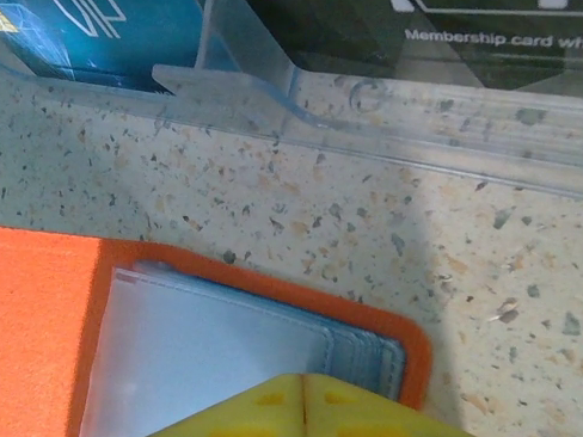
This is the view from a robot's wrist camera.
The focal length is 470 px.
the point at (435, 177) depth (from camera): 8.9 cm.
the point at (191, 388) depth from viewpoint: 10.4 cm.
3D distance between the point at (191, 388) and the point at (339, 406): 4.2 cm.
